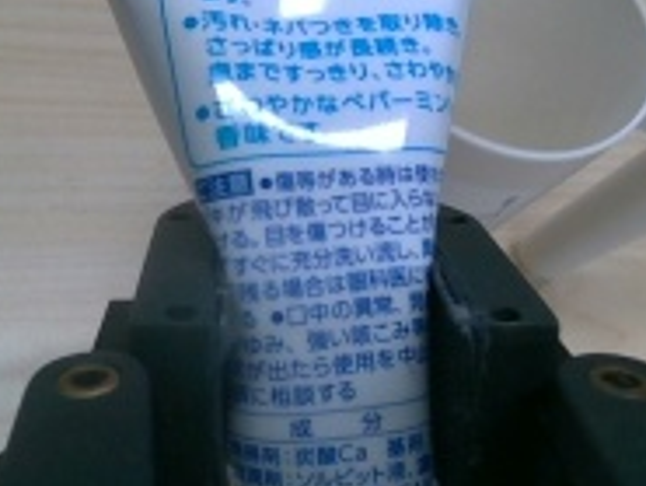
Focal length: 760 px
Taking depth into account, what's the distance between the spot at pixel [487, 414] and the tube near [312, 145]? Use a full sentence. A string stretched from the spot at pixel [487, 414] to the tube near [312, 145] would measure 3.4 centimeters.
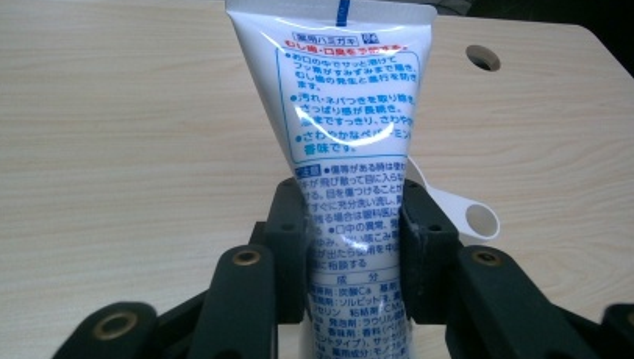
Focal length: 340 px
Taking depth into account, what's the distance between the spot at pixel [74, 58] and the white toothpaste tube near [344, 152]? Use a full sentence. A string stretched from the spot at pixel [74, 58] to the white toothpaste tube near [344, 152] would measure 32.9 centimeters.
